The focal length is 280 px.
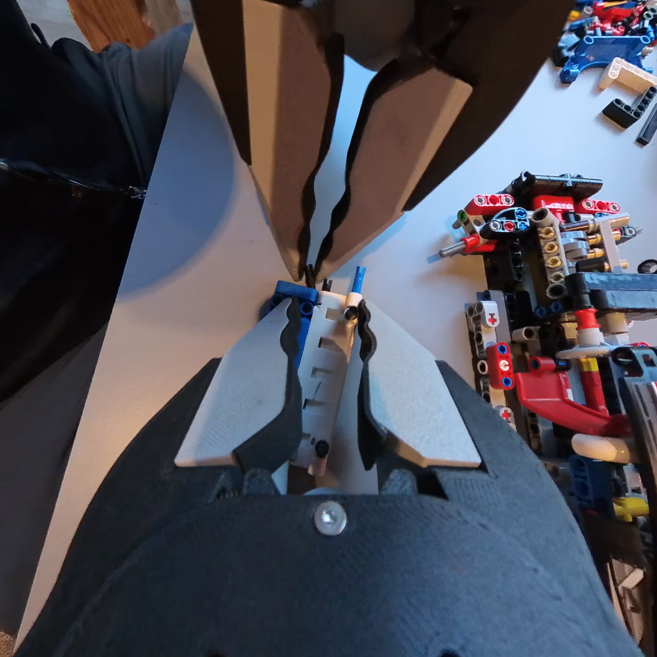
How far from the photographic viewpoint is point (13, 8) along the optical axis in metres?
0.161

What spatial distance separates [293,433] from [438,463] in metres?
0.038

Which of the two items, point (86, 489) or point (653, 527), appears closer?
point (653, 527)

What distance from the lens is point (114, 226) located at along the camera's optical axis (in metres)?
0.194

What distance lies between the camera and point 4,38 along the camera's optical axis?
5.96 inches

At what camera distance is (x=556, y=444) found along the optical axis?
0.140 metres

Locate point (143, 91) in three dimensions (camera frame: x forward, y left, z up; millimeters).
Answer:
(267, 179, 229)

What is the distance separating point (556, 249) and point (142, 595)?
0.186 m

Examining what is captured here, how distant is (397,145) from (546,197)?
0.119m

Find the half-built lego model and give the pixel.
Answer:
(554, 320)

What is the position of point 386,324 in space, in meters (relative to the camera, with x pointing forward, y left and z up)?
(0.113, -0.024, 0.002)

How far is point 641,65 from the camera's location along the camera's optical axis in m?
0.216

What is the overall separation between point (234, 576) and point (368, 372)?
0.058 meters

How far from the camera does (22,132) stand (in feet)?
0.508

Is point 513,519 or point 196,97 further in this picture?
point 196,97

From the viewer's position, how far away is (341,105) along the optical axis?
18.9 cm

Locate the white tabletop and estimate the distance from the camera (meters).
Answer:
[409, 248], 0.170 meters

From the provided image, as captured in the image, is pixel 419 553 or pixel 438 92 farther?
pixel 438 92

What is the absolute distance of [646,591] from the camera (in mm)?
81
